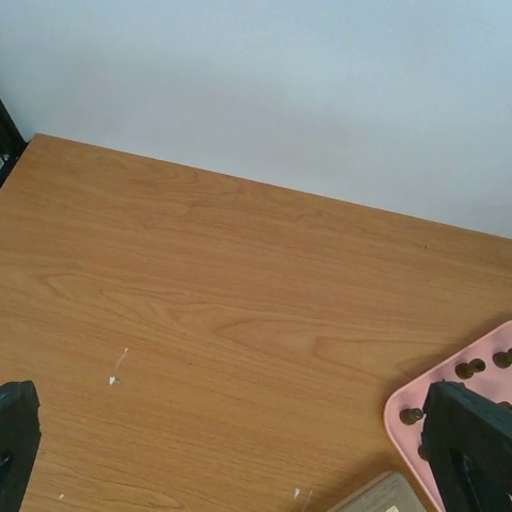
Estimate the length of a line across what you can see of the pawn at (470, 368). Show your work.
Actual size ≈ 2.9 cm
Edges: (457, 373), (484, 364)
Apparent size = √((484 - 457)² + (373 - 364)²) = 28 px
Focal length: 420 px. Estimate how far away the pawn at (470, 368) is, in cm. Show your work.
Distance from the camera = focal length × actual size / apparent size = 420 × 2.9 / 28 = 43.5 cm
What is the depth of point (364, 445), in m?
0.402
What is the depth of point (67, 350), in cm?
43.2
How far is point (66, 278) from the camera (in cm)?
47.0
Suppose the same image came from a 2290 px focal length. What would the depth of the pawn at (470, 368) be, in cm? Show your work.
Distance from the camera = focal length × actual size / apparent size = 2290 × 2.9 / 28 = 237.2 cm
